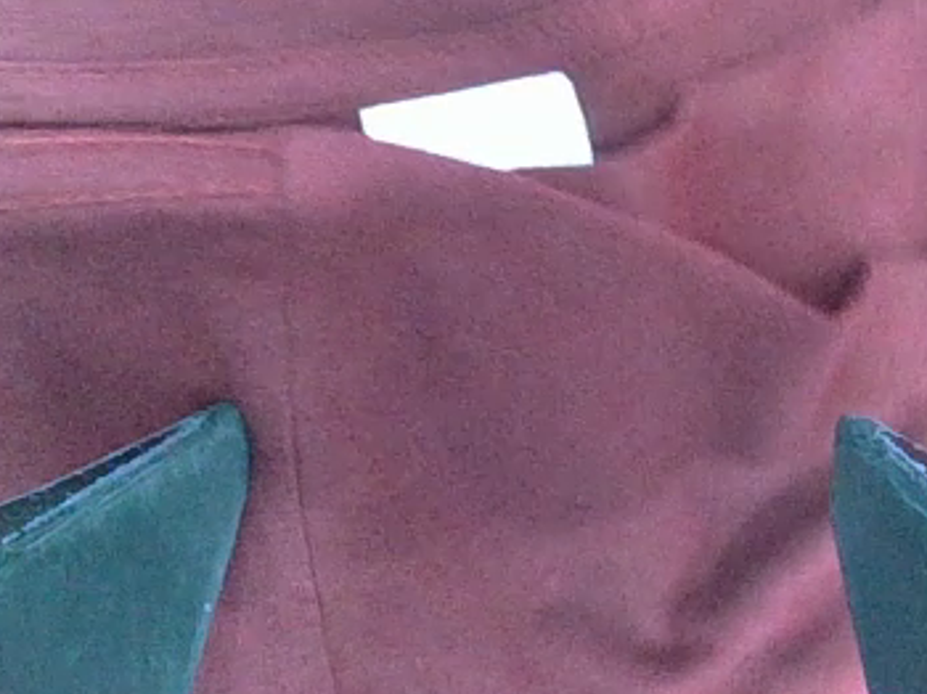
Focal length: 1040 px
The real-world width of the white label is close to 1.1cm.
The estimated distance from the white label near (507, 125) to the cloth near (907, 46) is 6.8cm.
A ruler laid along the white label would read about 3.2cm.
